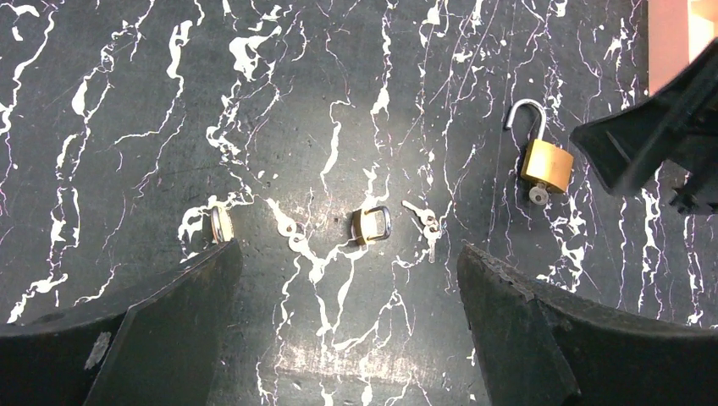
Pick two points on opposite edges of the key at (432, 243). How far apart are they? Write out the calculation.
Physical span ≈ 3.5 cm
Edge pixels: (432, 224), (432, 263)
Span in the image = 263 - 224 = 39 px
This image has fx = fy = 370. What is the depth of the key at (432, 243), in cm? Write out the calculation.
Depth = focal length · physical span / span in the image = 370 · 3.5 / 39 = 33.2 cm
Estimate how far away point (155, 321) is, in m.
0.09
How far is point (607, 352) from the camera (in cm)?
6.2
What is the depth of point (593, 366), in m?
0.07
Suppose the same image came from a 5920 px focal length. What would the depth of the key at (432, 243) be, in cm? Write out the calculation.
Depth = focal length · physical span / span in the image = 5920 · 3.5 / 39 = 531.3 cm
